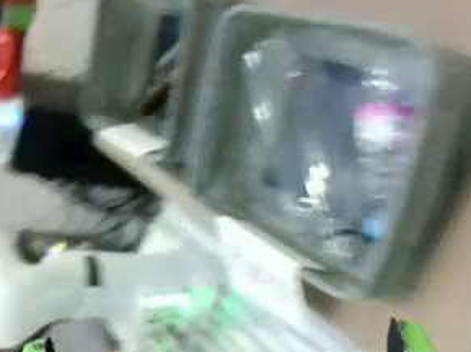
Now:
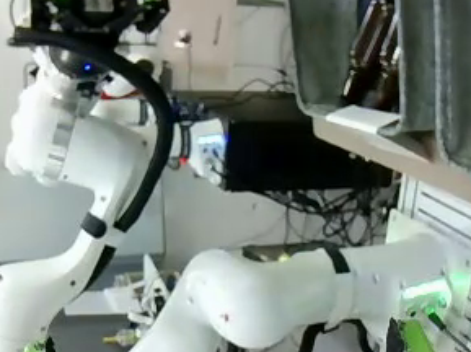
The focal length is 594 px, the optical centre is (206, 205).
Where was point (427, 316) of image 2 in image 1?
[165, 326]
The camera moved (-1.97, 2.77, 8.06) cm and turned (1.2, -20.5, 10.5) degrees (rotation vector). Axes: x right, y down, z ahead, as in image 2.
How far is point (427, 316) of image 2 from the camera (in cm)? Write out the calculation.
Match in image 1: (165, 326)
Lens distortion: too large to triangulate
Depth by eye ~ 87.4 cm
